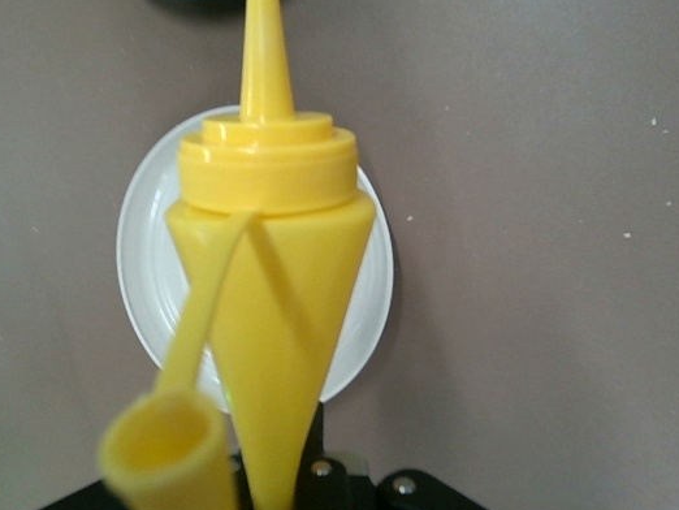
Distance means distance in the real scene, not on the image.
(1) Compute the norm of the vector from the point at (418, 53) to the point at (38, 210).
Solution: Around 33.1 cm
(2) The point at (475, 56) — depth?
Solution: Around 28.7 cm
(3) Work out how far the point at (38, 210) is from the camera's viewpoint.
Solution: Around 41.3 cm
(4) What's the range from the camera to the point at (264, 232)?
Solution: Around 9.4 cm
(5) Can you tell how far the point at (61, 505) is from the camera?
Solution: Around 10.3 cm
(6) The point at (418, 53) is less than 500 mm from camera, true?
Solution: Yes
